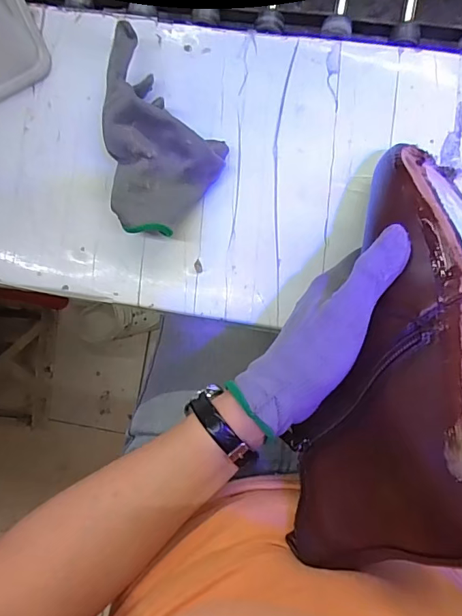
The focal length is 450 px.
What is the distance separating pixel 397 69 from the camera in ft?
1.16

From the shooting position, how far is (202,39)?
0.37 metres

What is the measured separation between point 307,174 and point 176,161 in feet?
0.34

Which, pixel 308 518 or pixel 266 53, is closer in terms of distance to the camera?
pixel 308 518

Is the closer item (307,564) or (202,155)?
(307,564)

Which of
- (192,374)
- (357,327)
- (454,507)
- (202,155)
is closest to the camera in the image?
(454,507)

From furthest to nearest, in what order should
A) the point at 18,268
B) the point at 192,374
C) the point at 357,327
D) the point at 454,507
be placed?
the point at 192,374
the point at 18,268
the point at 357,327
the point at 454,507

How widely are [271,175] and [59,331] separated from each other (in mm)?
971

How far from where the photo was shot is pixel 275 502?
29.6cm

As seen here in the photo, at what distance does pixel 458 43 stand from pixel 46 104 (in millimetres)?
354

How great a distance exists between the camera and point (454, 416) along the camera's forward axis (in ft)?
0.65

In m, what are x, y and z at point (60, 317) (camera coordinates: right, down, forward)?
(-0.443, 0.026, 1.176)

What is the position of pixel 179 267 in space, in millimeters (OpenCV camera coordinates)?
(-41, -32, 360)

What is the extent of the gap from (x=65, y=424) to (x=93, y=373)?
16.9 cm

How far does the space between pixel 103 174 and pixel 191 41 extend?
0.13 metres

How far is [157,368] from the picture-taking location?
47.1 cm

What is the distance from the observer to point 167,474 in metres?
0.25

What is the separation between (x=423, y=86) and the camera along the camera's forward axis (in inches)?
13.85

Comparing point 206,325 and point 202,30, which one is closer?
point 202,30

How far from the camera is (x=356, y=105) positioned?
1.170ft

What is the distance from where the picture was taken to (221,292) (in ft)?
1.18

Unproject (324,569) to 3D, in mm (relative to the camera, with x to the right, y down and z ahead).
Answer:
(53, 147, 253)

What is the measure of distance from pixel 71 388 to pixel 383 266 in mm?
1106
